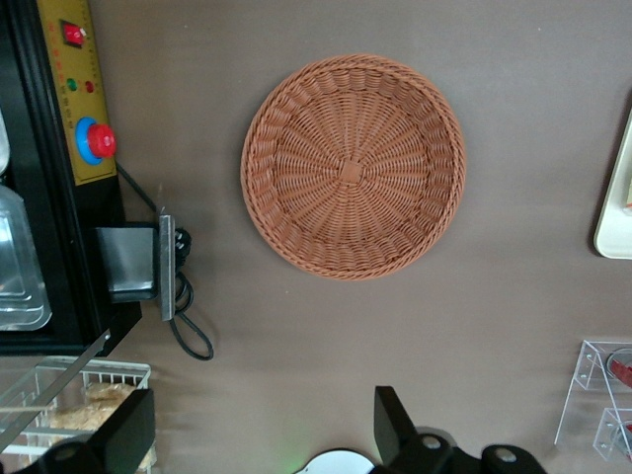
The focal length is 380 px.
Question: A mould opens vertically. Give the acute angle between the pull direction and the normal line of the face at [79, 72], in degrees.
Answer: 88

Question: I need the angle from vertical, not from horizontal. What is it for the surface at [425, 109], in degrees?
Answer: 29

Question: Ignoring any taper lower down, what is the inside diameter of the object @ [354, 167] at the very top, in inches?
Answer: 10.8

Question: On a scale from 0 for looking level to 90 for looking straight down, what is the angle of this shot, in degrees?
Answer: 73

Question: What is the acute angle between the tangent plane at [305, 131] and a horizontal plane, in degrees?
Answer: 1

